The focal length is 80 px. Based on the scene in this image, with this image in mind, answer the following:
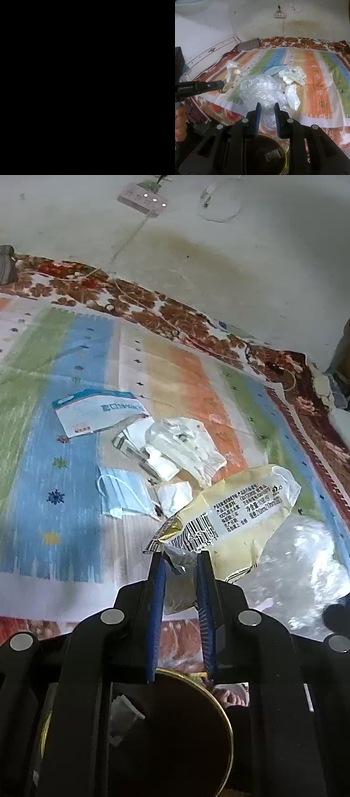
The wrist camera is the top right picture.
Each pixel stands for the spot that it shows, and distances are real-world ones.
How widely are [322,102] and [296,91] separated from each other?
0.473 feet

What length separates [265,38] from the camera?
120.4 cm

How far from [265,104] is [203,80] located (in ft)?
2.68

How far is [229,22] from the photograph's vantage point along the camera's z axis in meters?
1.14

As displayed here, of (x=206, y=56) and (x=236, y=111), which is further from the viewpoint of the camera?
(x=206, y=56)

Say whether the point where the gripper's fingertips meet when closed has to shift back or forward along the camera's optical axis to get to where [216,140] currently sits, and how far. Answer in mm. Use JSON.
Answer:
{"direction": "back", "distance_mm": 80}

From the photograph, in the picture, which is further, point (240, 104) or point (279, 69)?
point (279, 69)

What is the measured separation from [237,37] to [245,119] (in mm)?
1720

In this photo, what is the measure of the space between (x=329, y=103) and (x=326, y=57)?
1.862ft

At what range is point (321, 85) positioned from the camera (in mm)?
364

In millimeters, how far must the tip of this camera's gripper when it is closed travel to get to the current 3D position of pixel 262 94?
24

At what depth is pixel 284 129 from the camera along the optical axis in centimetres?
6.9

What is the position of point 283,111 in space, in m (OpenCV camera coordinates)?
(0.026, 0.030, 0.097)

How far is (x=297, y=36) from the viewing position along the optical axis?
3.144 ft

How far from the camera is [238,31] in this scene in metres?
1.27

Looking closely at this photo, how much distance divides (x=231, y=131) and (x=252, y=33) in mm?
1525

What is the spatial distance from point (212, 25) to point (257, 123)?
1563 millimetres

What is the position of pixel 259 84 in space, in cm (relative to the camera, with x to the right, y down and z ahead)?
(-0.5, -0.5, 13.3)

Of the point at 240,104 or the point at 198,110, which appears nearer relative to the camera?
the point at 240,104

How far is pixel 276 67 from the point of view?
20.93 inches

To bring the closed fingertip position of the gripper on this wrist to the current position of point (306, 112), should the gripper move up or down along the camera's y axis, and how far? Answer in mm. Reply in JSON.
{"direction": "down", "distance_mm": 67}

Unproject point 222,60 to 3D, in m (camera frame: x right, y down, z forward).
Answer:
(-0.549, -0.367, 1.006)

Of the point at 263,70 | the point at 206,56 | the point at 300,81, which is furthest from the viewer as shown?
the point at 206,56

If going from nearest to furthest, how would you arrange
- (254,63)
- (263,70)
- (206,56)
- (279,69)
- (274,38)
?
(279,69) < (263,70) < (254,63) < (206,56) < (274,38)

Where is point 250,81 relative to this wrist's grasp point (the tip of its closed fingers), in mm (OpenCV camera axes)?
(-29, -42, 7)

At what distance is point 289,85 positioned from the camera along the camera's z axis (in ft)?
1.36

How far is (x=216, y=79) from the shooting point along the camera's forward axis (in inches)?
25.22
